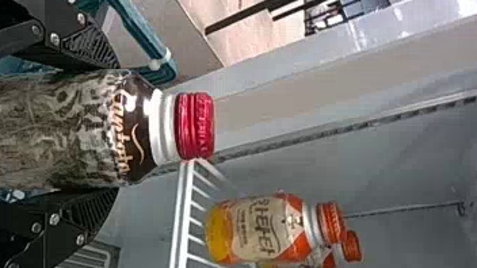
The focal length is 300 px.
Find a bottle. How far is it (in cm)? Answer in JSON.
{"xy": [80, 131], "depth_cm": 13.8}
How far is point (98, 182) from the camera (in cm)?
14.9
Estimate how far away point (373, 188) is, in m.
0.412
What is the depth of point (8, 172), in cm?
14.9
